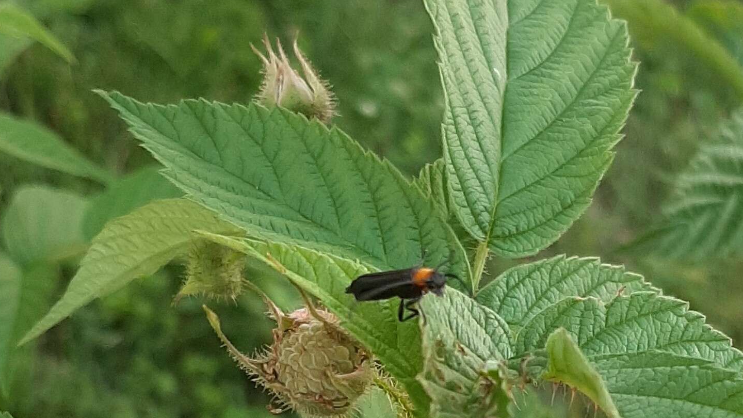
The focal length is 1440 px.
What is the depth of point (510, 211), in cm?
16.9
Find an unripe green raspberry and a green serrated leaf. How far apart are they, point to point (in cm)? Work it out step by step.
Unripe green raspberry: pixel (307, 363), depth ≈ 15.5 cm
Green serrated leaf: pixel (521, 80), depth ≈ 17.6 cm
Gap in the image plane ≈ 4.1 cm
Depth gap = 17.6 - 15.5 = 2.1 cm
Straight-line distance = √(gap in the image plane² + depth gap²) = √(4.1² + 2.1²) = 4.6 cm
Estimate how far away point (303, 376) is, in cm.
15.5
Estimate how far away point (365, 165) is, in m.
0.164
